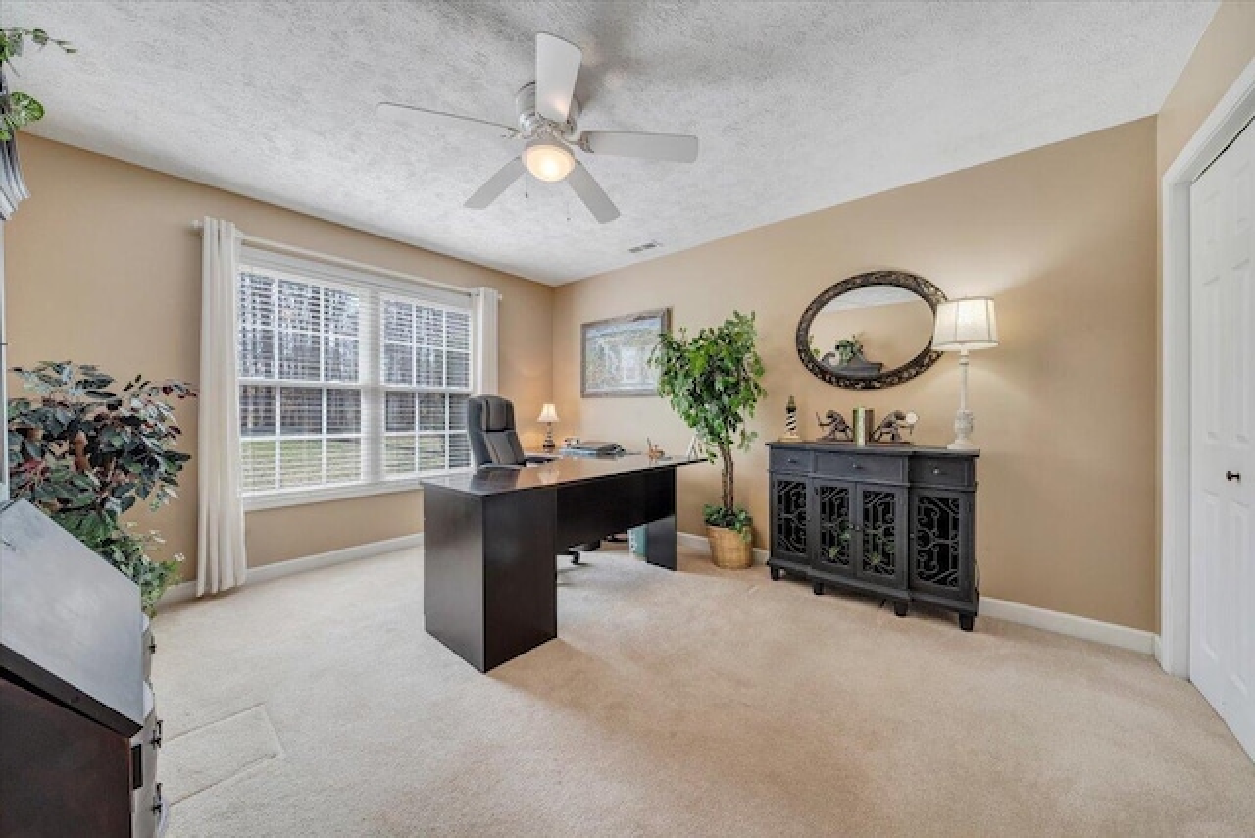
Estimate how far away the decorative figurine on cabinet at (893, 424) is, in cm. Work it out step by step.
Opposite edges: (869, 440), (918, 417)
Physical size ≈ 33.9 cm
Size in the image = √((918 - 869)² + (440 - 417)²) = 54 px
Focal length ≈ 480 px
Distance = focal length × physical size / size in the image = 480 × 33.9 / 54 = 301.3 cm
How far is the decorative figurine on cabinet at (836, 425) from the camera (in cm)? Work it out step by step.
Opposite edges: (817, 425), (852, 425)
Physical size ≈ 22.9 cm
Size in the image = 852 - 817 = 35 px
Distance = focal length × physical size / size in the image = 480 × 22.9 / 35 = 314.1 cm
